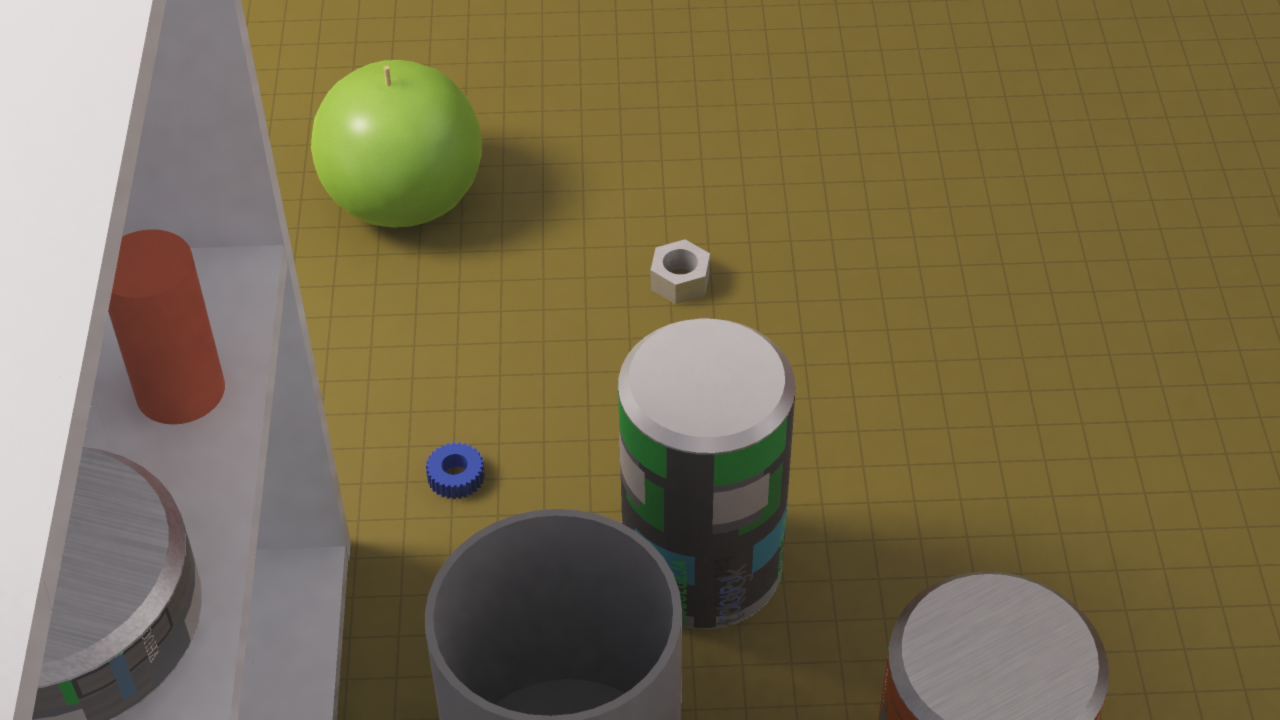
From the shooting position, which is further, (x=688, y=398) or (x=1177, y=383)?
(x=1177, y=383)

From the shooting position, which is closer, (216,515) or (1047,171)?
(216,515)

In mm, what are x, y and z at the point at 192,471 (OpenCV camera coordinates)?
(-141, 35, 631)

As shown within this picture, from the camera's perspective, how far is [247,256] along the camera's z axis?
27.29 inches

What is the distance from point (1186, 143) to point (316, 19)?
0.46 metres

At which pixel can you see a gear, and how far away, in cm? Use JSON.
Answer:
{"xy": [458, 481], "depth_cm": 85.4}

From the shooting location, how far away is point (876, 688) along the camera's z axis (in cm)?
79.4

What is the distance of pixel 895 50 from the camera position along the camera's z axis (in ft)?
3.45

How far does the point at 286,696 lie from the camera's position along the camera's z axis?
78.3 centimetres

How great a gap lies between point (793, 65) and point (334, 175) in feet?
0.85

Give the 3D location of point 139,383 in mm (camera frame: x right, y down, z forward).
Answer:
(-158, 7, 632)

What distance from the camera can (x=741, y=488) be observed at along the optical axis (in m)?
0.74

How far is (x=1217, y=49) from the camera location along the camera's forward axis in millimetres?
1049

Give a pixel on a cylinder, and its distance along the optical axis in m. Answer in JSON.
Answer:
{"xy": [164, 328], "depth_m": 0.611}

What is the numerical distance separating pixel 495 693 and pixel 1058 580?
0.24 metres

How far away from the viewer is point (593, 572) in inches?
28.97

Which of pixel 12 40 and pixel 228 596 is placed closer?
pixel 12 40

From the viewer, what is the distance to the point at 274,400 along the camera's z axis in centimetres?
75.9

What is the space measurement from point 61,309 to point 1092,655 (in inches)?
15.09
